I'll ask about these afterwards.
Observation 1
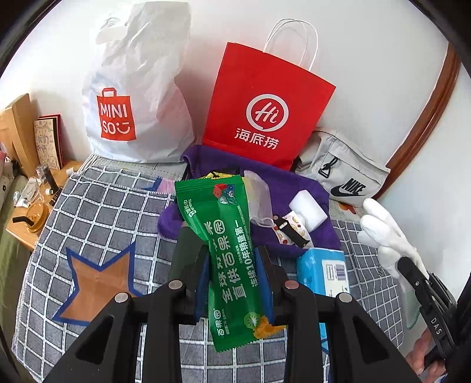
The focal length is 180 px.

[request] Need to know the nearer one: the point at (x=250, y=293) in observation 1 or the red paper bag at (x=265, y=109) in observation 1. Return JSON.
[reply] {"answer": "point at (x=250, y=293) in observation 1"}
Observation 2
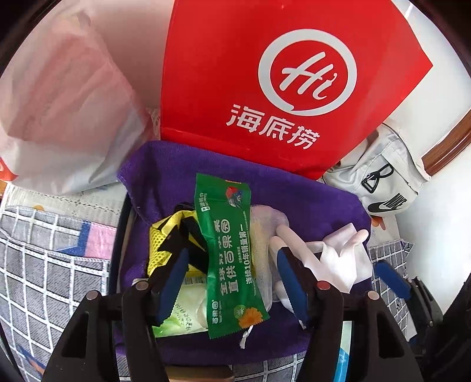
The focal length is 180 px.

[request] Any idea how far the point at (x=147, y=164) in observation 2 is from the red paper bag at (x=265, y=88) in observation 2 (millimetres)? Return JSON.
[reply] {"answer_mm": 131}
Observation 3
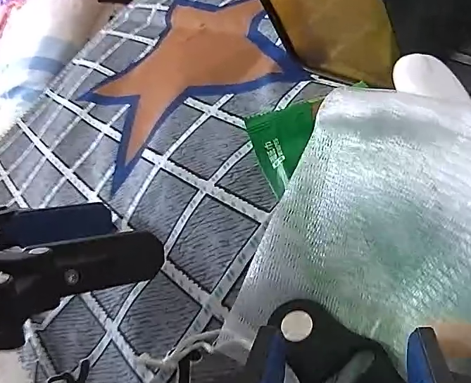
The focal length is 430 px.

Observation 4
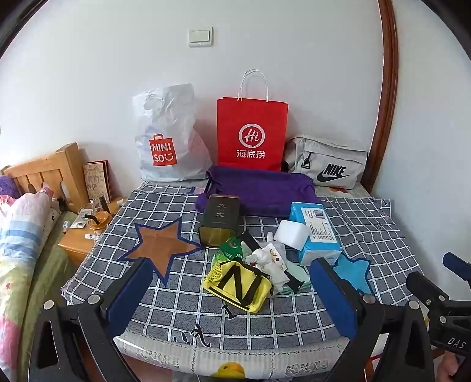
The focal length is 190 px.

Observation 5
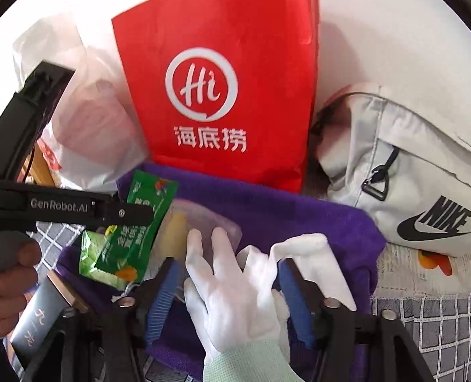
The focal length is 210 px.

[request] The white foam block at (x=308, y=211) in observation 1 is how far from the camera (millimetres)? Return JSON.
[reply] {"answer_mm": 355}
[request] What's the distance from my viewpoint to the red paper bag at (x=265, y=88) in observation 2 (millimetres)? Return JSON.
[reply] {"answer_mm": 123}
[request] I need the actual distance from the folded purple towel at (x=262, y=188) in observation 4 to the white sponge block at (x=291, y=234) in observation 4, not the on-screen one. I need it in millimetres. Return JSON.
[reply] {"answer_mm": 270}
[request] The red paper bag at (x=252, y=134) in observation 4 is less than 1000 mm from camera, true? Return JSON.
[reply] {"answer": true}
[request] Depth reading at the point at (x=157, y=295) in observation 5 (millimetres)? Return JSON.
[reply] {"answer_mm": 78}
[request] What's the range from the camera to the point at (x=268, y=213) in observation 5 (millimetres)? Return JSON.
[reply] {"answer_mm": 249}
